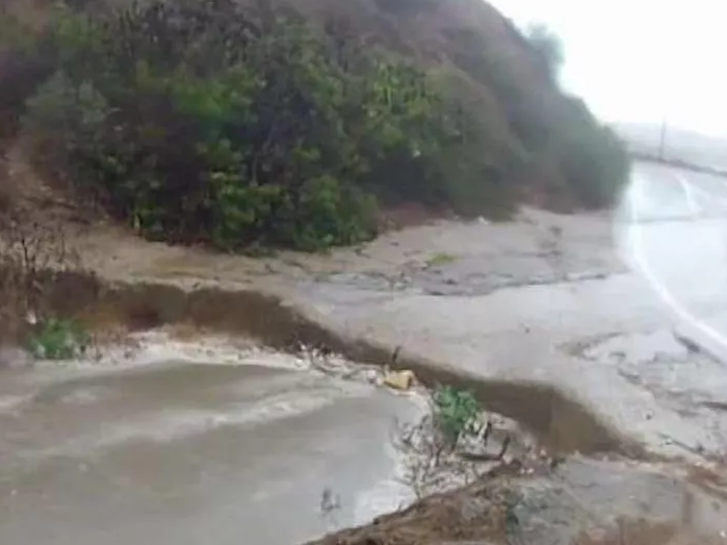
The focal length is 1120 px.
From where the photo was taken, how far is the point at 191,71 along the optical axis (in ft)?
42.6

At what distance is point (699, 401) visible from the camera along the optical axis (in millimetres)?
8031

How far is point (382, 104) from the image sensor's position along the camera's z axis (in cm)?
1582

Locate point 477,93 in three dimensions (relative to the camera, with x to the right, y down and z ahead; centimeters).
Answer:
(200, -314, 1964)

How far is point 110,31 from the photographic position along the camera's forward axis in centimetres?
1336

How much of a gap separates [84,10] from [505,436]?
391 inches

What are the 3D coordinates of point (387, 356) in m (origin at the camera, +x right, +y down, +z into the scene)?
(0.20, 0.69, 9.21)

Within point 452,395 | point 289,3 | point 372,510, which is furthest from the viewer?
point 289,3

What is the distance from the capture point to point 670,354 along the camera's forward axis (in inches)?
371

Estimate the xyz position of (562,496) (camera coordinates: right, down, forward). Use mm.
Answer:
(994, 1122, 5609)

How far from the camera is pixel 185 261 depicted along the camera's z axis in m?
11.7

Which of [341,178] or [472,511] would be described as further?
[341,178]

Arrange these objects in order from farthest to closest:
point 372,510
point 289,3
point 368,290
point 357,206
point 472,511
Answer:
1. point 289,3
2. point 357,206
3. point 368,290
4. point 372,510
5. point 472,511

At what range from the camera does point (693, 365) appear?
910 cm

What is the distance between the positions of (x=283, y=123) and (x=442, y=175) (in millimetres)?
4049

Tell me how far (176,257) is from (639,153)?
19.8 metres

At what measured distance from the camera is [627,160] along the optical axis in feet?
74.6

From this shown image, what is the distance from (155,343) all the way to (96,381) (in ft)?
3.62

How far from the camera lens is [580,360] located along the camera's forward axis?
9.14 m

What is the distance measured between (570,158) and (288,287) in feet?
36.4

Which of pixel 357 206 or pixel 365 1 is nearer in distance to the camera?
pixel 357 206

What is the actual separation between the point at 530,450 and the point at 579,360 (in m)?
1.90

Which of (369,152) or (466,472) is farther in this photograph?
(369,152)
